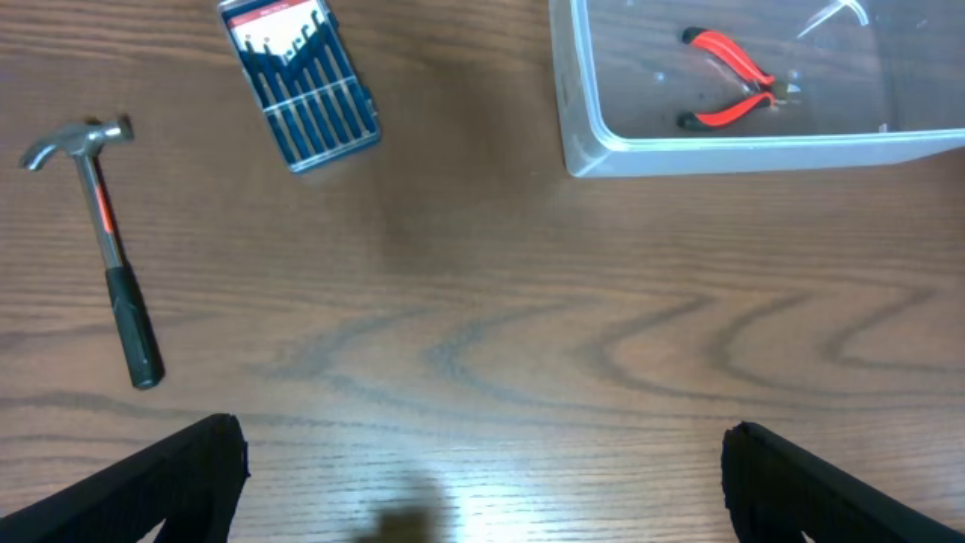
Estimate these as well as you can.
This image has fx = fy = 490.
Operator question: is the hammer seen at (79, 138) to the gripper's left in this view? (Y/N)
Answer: Y
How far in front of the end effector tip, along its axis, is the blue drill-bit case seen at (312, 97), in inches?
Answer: 11.5
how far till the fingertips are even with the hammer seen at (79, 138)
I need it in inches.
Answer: 10.3
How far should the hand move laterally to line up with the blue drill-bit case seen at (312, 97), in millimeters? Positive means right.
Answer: -122
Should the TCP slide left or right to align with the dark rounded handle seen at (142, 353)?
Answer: left
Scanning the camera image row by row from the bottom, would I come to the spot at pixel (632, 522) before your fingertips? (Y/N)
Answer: Y
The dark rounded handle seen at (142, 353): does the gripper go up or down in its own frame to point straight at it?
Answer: down
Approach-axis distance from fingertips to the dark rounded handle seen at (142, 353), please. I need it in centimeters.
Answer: 18.8
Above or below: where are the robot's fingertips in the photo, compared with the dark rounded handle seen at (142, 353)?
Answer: below
